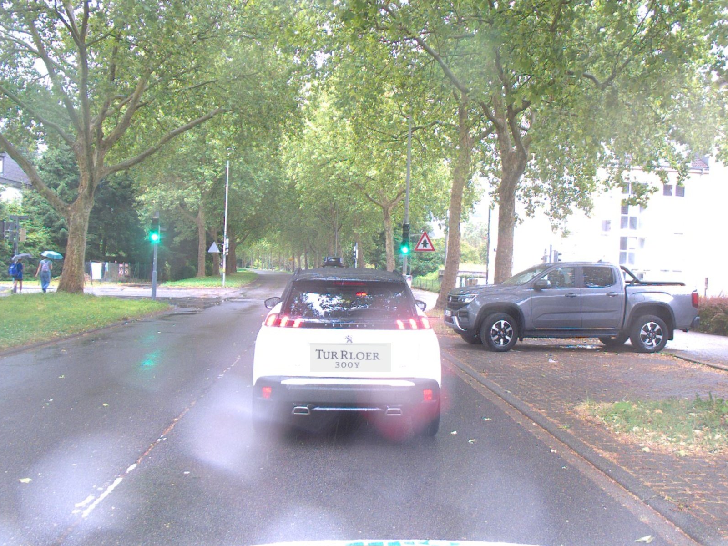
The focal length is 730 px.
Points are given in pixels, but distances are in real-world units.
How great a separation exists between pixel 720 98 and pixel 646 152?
17.1ft

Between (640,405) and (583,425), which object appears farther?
(640,405)

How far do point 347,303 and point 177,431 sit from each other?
6.12 feet

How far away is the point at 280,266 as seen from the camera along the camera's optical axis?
6357mm

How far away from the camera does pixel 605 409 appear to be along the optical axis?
26.7ft

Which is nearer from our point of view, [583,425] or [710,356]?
[583,425]

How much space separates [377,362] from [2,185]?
191ft

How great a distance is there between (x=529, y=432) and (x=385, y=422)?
1.25 metres

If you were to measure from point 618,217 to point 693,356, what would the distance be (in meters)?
43.0

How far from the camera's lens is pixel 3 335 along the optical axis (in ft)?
44.0

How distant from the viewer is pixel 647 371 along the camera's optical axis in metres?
12.2

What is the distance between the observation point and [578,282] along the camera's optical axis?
15240 millimetres

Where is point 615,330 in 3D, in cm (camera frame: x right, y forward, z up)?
(525, 1533, -113)

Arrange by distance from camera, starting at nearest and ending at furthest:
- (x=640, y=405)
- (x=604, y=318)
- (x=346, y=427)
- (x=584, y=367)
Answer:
1. (x=346, y=427)
2. (x=640, y=405)
3. (x=584, y=367)
4. (x=604, y=318)

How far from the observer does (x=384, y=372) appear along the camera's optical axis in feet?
20.8

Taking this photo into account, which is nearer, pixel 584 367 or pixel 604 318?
pixel 584 367

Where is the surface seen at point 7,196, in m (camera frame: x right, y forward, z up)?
(-27.95, 57.67, 5.71)

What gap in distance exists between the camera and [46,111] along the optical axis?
3060 centimetres

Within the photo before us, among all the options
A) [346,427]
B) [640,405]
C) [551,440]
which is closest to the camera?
[346,427]

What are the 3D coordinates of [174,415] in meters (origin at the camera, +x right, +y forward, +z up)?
(-1.98, 7.68, -1.42)

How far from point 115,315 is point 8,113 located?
1716cm

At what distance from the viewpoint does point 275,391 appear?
636 cm

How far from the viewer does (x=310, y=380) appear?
6.44 m
